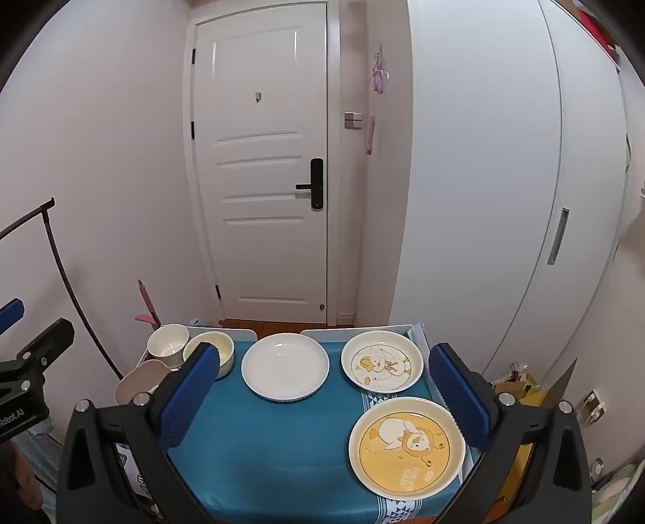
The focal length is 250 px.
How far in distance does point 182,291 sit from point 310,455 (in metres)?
1.098

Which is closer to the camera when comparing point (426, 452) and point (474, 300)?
point (426, 452)

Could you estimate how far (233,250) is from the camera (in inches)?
51.89

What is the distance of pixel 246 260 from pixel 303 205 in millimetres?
451

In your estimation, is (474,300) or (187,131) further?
(187,131)

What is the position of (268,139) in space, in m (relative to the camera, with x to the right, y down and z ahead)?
(-0.260, -0.646, 1.045)

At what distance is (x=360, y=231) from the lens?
4.223 feet

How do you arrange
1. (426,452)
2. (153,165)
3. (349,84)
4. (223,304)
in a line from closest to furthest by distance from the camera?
(426,452) → (153,165) → (349,84) → (223,304)

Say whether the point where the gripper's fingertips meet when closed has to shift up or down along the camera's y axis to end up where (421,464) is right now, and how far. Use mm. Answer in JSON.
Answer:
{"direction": "down", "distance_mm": 254}

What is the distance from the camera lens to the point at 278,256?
1.340 m

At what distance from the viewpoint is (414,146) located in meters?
0.448

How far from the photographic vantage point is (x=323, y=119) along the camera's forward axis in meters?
1.007

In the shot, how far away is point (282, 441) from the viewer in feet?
1.065

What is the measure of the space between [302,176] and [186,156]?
0.632 metres

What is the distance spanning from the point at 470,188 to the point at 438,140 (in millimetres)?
136

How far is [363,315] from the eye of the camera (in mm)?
1184

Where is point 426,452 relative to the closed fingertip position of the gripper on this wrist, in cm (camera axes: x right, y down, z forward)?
(16.2, 24.4, 15.7)

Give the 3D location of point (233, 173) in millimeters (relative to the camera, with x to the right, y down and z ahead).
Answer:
(-451, -504, 1117)

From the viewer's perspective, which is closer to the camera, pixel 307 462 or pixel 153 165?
pixel 307 462

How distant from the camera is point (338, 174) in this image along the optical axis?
3.724ft

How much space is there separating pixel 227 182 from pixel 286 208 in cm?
33.9

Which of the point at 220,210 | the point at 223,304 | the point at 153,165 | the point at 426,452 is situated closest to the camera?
the point at 426,452

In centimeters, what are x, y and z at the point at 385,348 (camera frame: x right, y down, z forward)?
(13.2, 15.6, 49.1)

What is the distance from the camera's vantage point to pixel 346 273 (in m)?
1.398

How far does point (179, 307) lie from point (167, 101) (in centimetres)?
102.9

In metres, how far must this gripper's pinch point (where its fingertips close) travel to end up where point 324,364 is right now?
0.350

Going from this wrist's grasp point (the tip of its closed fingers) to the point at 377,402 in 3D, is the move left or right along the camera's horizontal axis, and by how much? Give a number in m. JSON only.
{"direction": "right", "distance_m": 0.096}
